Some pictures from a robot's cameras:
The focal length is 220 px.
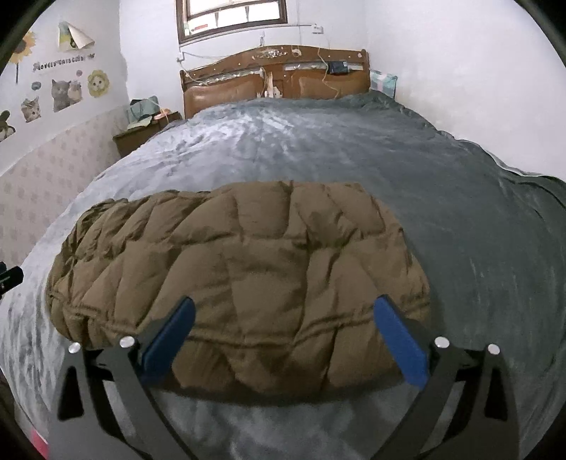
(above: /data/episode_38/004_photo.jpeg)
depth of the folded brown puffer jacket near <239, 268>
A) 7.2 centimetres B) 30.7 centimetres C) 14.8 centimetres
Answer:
C) 14.8 centimetres
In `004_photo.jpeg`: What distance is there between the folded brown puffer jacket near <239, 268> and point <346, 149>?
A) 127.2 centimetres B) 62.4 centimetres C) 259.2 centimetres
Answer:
B) 62.4 centimetres
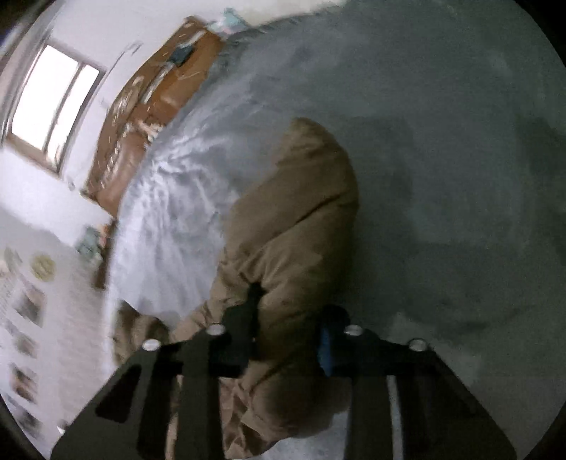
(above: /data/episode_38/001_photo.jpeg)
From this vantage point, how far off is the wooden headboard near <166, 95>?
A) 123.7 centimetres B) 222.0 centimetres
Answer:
A) 123.7 centimetres
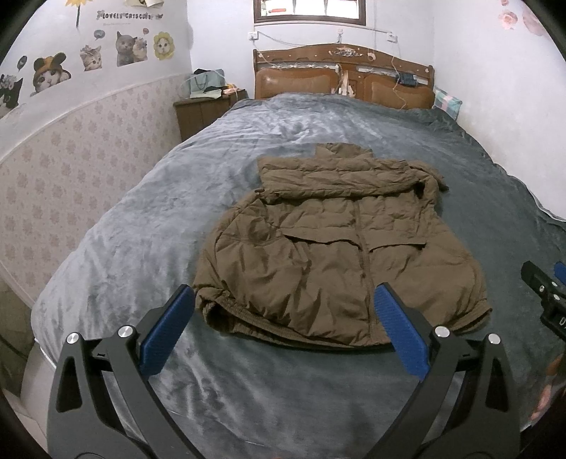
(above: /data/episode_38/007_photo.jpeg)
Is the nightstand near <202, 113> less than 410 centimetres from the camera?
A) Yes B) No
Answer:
A) Yes
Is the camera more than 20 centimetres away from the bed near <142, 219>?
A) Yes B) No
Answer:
A) Yes
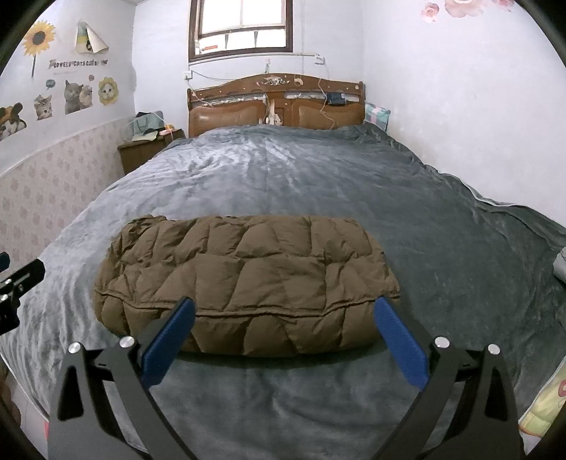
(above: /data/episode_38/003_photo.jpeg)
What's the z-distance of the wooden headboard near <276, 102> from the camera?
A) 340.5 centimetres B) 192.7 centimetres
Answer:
B) 192.7 centimetres
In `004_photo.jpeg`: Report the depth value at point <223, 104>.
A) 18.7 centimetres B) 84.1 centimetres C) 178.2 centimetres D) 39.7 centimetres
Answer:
C) 178.2 centimetres
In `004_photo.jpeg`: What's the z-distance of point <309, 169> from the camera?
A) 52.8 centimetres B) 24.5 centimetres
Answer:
A) 52.8 centimetres
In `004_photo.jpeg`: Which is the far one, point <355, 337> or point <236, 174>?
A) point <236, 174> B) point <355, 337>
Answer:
A) point <236, 174>
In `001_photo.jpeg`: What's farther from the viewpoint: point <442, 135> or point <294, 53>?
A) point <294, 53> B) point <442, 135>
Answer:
A) point <294, 53>
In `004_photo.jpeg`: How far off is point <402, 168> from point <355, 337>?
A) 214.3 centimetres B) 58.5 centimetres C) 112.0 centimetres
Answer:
B) 58.5 centimetres
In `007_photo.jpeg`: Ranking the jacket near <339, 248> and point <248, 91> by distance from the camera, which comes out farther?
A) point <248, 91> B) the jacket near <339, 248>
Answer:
A) point <248, 91>
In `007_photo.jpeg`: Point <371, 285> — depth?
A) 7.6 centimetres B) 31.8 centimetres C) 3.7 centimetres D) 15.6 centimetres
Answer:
B) 31.8 centimetres
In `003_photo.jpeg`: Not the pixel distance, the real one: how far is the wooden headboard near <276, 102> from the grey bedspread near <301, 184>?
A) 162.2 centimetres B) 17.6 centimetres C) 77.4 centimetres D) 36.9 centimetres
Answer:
A) 162.2 centimetres
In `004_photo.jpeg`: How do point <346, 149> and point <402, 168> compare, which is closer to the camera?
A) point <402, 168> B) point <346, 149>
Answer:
A) point <402, 168>
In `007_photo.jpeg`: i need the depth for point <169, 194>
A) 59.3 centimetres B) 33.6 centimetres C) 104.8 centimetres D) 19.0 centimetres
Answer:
A) 59.3 centimetres
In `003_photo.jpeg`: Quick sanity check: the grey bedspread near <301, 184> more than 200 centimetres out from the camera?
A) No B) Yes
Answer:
A) No
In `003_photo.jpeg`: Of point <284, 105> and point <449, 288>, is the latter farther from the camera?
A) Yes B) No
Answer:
B) No
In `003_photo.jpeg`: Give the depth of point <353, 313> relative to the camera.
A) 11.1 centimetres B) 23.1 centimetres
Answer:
B) 23.1 centimetres
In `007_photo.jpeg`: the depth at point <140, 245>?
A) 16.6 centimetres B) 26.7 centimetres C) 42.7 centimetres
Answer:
C) 42.7 centimetres
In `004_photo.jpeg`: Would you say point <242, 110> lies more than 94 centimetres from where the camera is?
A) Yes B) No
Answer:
A) Yes
